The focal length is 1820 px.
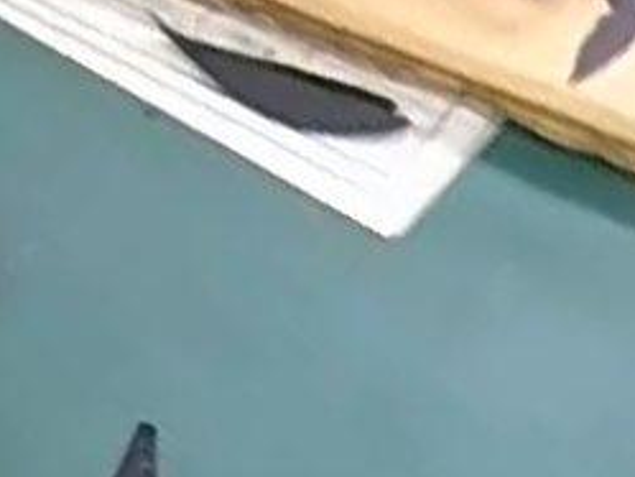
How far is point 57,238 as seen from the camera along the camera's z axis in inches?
17.00

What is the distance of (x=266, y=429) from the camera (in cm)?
40.7

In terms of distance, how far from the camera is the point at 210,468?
1.316 ft

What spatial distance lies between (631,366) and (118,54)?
15.7cm

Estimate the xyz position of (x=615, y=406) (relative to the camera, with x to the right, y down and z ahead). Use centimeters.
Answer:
(6.7, 3.8, 41.2)

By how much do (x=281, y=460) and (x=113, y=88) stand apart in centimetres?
11.9

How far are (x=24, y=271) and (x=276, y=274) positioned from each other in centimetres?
5.9

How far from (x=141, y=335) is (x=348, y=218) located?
0.061 metres

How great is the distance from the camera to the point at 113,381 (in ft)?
1.346

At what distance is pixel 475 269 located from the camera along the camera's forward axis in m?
0.437

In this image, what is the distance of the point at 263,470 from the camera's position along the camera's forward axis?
0.401m

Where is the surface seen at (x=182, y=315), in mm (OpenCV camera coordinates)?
(-31, 18, 423)

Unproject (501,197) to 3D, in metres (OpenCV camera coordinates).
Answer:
(0.045, -0.010, 0.452)

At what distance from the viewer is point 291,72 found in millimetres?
475

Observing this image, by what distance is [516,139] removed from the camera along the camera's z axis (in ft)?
1.517

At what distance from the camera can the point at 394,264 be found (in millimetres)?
437

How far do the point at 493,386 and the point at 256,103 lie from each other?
4.15 inches
